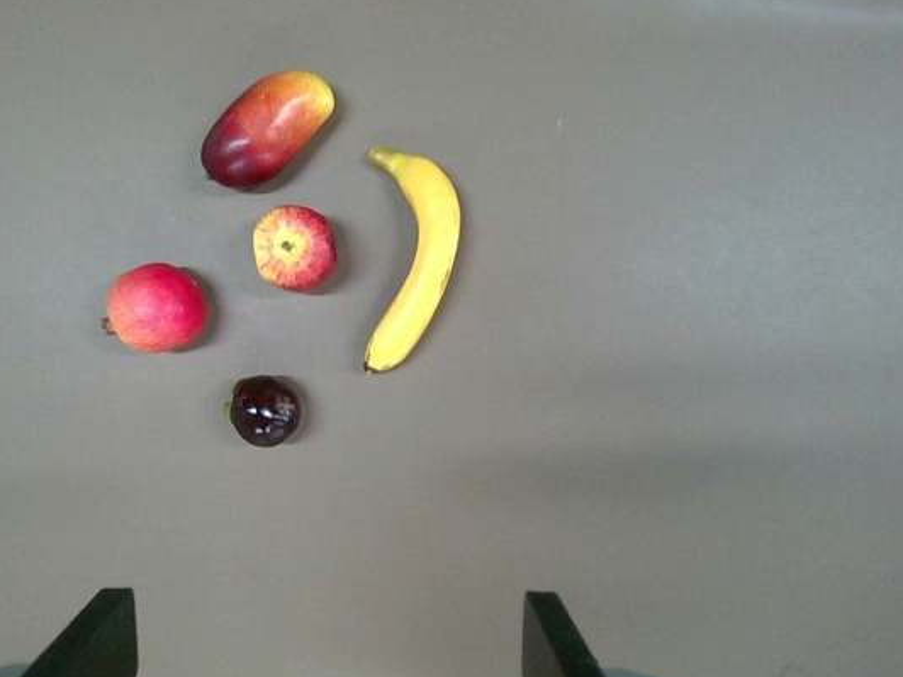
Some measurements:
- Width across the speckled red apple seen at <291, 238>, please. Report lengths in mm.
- 63 millimeters
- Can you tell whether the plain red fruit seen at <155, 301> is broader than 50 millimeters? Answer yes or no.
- yes
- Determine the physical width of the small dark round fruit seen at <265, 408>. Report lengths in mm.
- 61 millimeters
